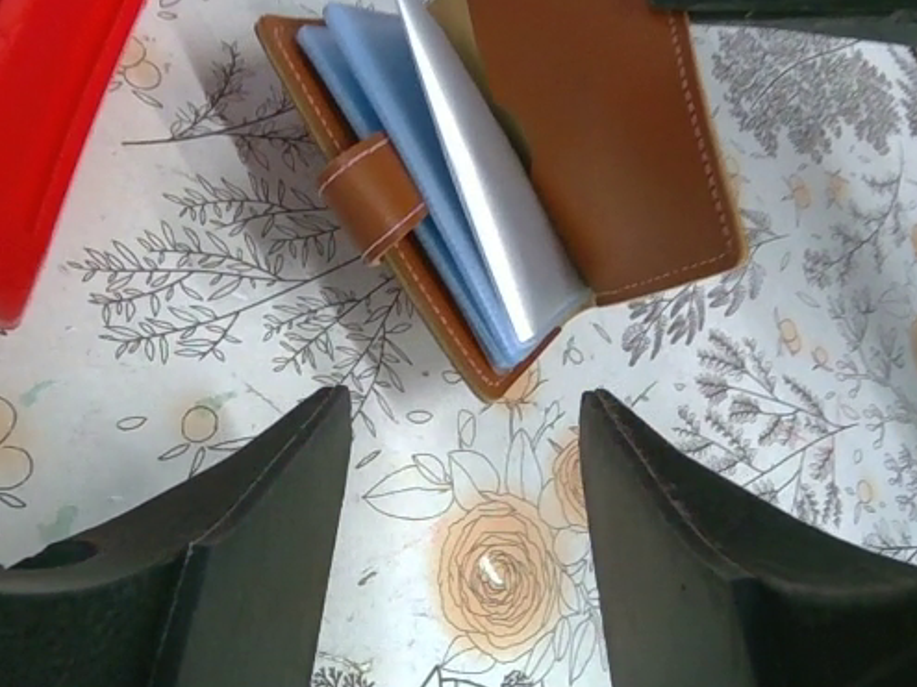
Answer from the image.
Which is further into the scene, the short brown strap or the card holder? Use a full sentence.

Of the short brown strap and the card holder, the more remote from the camera is the card holder.

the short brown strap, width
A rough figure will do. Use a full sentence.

A grasp on the short brown strap requires a jaw opening of about 2 centimetres.

